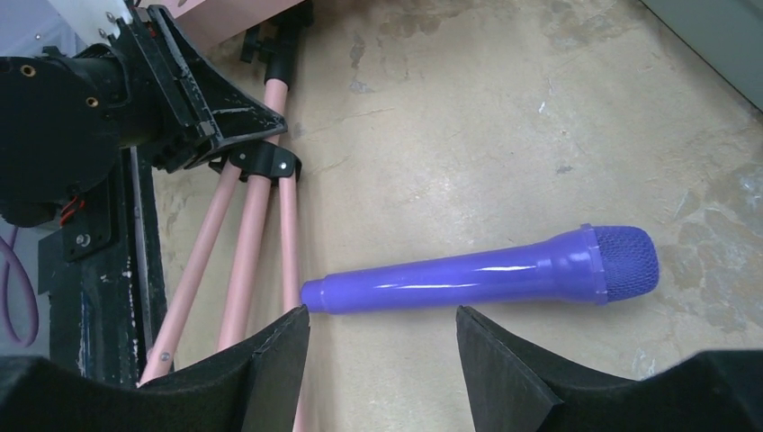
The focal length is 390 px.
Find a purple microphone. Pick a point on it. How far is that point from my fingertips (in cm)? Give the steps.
Where the fingertips would meet: at (382, 317), depth ≈ 14.6 cm
Purple microphone: at (592, 265), depth ≈ 21.7 cm
Ahead = object depth - fingertip depth = 21.7 - 14.6 = 7.1 cm
Right of the fingertips ≈ 11.6 cm
Down from the fingertips ≈ -1.1 cm
Total distance = √(ahead² + right² + down²) = √(7.1² + 11.6² + (-1.1)²) = 13.6 cm
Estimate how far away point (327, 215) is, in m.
0.338
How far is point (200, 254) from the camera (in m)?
0.284
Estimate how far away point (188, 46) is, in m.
0.271
